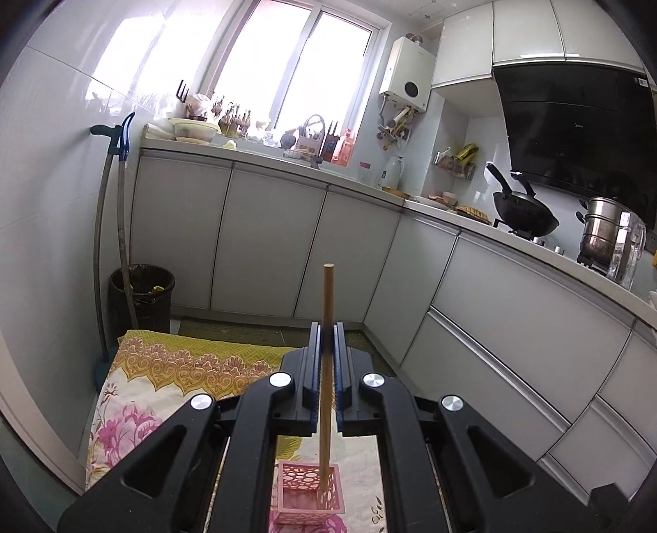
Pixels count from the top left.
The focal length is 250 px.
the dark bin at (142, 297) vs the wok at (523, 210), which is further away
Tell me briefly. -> Farther: the wok
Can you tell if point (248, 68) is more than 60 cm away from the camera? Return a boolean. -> True
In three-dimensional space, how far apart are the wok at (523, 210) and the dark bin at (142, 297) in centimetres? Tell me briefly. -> Somewhere around 137 cm.
